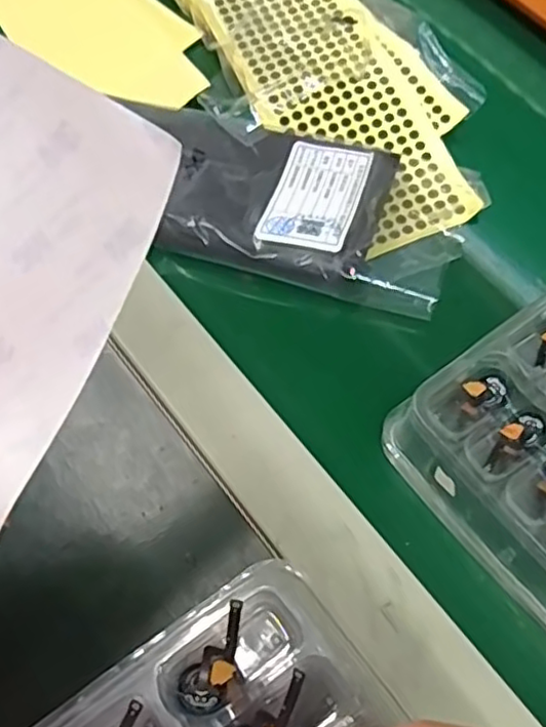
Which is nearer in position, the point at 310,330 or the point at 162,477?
the point at 162,477

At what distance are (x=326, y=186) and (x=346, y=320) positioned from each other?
0.246 feet

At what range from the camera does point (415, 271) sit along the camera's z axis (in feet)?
1.191

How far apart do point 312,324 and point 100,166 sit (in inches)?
8.31

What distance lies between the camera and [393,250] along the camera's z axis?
1.227 ft

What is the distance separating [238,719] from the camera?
19.7 centimetres

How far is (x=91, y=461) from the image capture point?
1.030 ft

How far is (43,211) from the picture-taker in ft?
0.617

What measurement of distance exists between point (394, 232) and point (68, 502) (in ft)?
0.732

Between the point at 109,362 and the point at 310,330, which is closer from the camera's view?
the point at 109,362

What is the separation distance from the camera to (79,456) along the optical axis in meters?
0.316

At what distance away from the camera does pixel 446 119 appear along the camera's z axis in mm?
411

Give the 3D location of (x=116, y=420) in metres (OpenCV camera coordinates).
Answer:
(-0.076, 0.030, 0.325)

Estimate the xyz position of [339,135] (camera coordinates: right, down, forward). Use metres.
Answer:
(0.039, -0.131, 0.411)

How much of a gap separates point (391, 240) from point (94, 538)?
221 mm

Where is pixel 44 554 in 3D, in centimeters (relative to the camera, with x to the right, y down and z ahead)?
(-10.2, 8.7, 29.5)

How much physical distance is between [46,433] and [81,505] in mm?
122

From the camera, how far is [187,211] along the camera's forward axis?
37.2 centimetres

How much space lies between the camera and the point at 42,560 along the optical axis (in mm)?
295

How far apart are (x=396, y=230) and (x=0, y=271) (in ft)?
0.786
